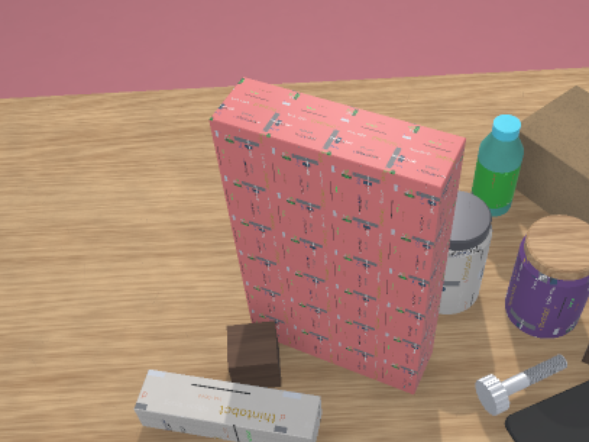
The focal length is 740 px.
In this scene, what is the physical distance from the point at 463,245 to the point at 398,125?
0.671 feet

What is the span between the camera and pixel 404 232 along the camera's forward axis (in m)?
0.566

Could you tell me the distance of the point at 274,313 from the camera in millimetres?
756

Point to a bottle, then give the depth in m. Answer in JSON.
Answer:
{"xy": [498, 164], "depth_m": 0.831}

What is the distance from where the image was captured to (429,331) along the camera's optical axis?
0.696 metres

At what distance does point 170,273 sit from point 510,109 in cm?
51.6

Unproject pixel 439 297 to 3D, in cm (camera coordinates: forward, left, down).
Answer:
(68.8, -13.7, 7.2)

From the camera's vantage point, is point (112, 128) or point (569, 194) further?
point (112, 128)

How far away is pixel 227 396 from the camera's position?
71.8 centimetres

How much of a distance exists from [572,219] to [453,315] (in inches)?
6.51

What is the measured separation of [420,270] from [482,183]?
0.310 m

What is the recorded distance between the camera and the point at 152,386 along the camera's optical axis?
73.1 centimetres

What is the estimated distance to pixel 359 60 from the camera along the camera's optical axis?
2.604m

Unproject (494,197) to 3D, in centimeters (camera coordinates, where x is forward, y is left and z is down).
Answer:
(87.1, -23.7, -2.8)

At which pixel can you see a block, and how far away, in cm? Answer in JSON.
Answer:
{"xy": [253, 354], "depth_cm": 73.5}

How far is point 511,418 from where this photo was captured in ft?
2.344

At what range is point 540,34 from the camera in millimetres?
2635
